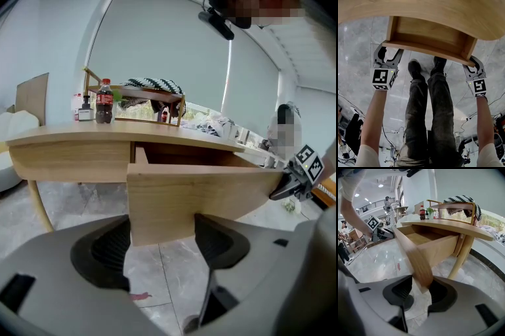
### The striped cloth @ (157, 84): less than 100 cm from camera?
Yes.

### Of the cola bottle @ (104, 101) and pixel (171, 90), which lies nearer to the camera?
The cola bottle @ (104, 101) is nearer.

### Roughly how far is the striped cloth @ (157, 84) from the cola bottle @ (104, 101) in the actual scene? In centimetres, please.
Approximately 40.1 cm.

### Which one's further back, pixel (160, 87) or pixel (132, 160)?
Farther: pixel (160, 87)

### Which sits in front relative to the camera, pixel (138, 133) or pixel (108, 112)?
Pixel (138, 133), by the look of it.

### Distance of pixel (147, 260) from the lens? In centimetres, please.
That's 31.5 cm.

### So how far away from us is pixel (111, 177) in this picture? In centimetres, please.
23.1 cm, roughly.

